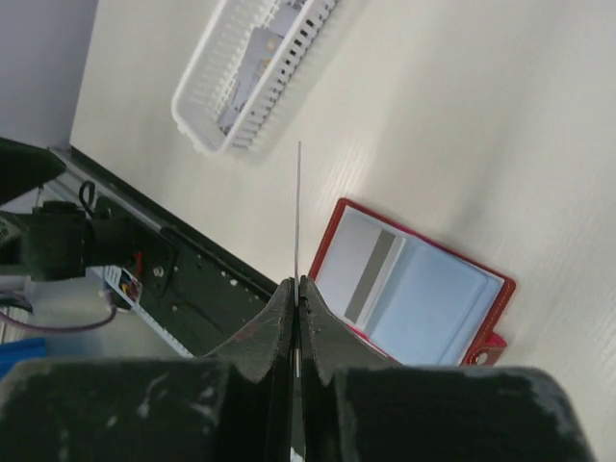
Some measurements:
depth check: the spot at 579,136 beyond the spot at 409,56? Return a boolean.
False
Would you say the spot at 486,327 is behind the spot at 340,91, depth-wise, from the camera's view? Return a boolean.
False
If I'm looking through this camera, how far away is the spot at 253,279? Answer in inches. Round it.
Around 16 in
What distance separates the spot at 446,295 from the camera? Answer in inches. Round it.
Around 11 in
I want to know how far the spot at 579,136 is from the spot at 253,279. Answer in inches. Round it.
Around 12 in
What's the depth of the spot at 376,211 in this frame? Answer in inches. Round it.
Around 13 in
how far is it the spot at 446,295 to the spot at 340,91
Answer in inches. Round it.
Around 8 in
